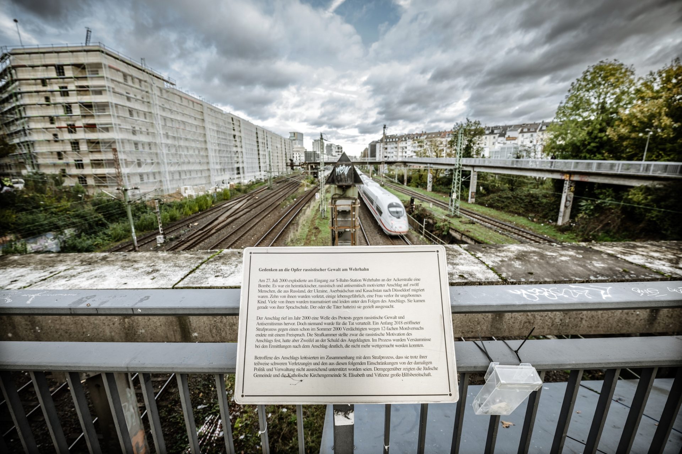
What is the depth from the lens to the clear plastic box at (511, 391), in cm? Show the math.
Edge pixels: (475, 413), (534, 368)
Real span parallel to the image plane ≈ 29.4 cm
Apparent span = √((534 − 475)² + (413 − 368)²) = 74 px
Focal length ≈ 270 px
Depth = focal length × real span / apparent span = 270 × 29.4 / 74 = 107.3 cm
